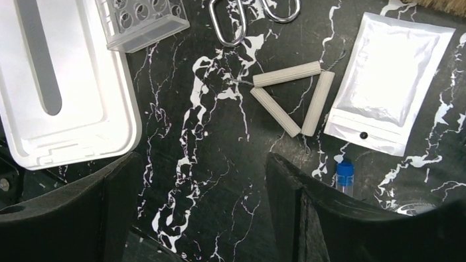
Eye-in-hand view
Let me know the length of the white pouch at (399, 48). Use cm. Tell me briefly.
Roughly 9.5 centimetres.
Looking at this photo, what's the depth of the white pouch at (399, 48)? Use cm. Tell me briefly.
20.9 centimetres.
